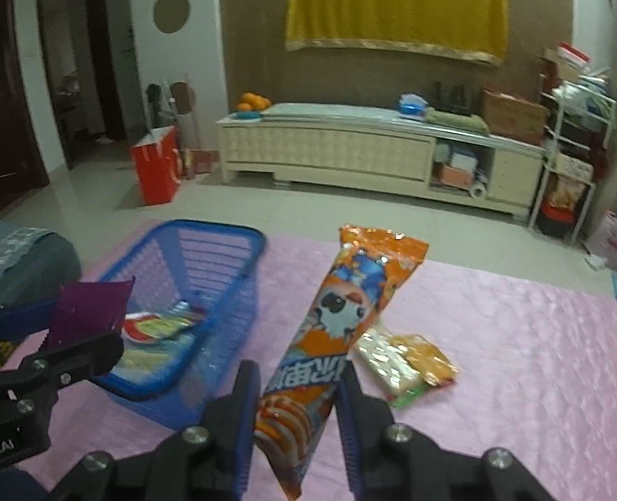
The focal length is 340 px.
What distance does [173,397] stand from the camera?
263mm

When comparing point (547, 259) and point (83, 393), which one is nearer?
point (83, 393)

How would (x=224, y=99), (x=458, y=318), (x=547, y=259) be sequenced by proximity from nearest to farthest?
(x=458, y=318)
(x=547, y=259)
(x=224, y=99)

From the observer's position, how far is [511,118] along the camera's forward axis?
132.6 centimetres

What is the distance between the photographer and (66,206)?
1861 millimetres

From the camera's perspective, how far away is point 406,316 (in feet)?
1.531

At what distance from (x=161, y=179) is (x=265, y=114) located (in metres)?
0.633

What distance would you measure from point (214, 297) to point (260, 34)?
1.793 meters

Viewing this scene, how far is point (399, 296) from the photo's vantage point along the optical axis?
0.499 meters

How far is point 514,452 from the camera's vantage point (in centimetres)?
28.1

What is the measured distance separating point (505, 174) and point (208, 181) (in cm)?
162.5

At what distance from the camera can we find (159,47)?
69.69 inches

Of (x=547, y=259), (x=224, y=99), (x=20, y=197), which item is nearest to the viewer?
(x=547, y=259)

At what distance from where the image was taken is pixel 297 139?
64.44 inches

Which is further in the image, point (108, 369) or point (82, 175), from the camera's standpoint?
point (82, 175)

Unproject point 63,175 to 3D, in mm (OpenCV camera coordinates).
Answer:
(-2187, -735, 2428)

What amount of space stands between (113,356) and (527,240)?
5.653 feet

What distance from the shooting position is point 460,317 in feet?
1.505

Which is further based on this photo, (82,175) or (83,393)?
(82,175)

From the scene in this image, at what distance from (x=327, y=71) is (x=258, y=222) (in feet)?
3.166

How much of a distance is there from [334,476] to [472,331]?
28.4 cm

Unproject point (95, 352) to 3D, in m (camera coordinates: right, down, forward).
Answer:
(-0.096, 0.044, 0.125)

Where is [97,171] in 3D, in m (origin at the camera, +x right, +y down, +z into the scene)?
(-1.713, -0.690, 2.343)
